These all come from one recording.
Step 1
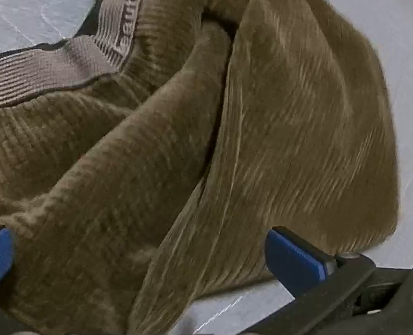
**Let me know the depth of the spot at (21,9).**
0.33 m from the camera.

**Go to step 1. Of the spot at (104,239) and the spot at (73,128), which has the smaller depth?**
The spot at (104,239) sits closer.

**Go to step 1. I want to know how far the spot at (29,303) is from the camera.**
Around 0.19 m.

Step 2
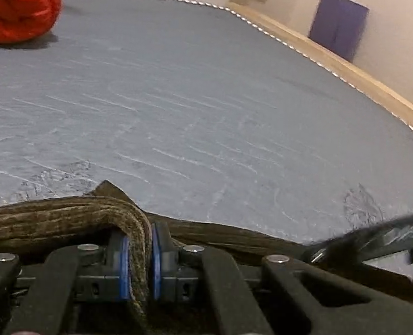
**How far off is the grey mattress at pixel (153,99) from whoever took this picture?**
Approximately 0.61 m.

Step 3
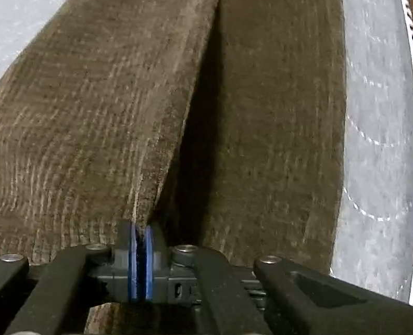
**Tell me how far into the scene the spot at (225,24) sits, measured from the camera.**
It's 0.32 m away.

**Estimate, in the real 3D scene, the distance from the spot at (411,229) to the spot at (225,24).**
Best guess: 0.22 m.

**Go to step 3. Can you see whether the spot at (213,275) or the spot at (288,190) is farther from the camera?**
Probably the spot at (288,190).

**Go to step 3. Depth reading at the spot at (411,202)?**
Approximately 0.22 m.

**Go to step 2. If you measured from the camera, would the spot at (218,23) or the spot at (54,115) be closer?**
The spot at (54,115) is the nearer one.

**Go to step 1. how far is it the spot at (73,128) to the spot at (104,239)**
Looks like 0.09 m.

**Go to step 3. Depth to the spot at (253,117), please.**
Roughly 0.27 m.

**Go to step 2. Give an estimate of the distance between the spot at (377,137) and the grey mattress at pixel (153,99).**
0.50 m or so.

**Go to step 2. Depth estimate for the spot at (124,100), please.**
The depth is 0.57 m.

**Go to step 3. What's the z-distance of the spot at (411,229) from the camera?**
0.21 m from the camera.

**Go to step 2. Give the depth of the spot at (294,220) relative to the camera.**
Close to 0.46 m.

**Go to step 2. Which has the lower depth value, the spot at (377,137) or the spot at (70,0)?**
The spot at (377,137).

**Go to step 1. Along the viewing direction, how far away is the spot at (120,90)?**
About 0.29 m.

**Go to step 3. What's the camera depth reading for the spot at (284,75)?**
The spot at (284,75) sits about 0.29 m away.

